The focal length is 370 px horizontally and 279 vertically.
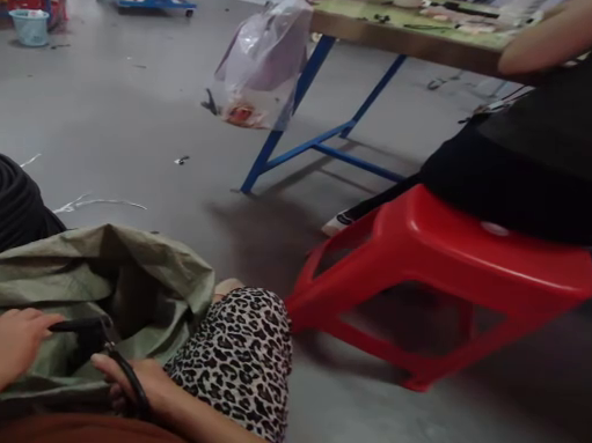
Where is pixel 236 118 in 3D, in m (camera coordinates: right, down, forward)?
(-0.172, -0.420, 1.112)

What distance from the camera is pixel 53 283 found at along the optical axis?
64.1 cm

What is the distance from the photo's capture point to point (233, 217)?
52.08 inches

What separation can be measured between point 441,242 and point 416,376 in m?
0.524

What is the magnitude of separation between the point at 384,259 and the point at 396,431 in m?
0.527

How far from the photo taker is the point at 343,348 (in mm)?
1098

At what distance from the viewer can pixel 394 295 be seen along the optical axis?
1504 millimetres

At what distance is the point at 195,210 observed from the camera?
125.8 centimetres

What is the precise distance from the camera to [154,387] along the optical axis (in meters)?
0.391

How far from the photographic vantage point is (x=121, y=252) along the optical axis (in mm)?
784

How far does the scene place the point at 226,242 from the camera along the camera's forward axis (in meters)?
1.209

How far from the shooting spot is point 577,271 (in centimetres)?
87.6

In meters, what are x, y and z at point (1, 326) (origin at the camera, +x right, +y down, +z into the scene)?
(-0.312, 0.162, 0.331)

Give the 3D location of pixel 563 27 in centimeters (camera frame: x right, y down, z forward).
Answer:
(34.0, -35.9, 65.2)

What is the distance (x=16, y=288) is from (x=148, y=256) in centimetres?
27.2

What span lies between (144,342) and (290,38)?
3.205 ft

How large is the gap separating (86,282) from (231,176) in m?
0.929

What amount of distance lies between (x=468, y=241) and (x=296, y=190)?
0.829m
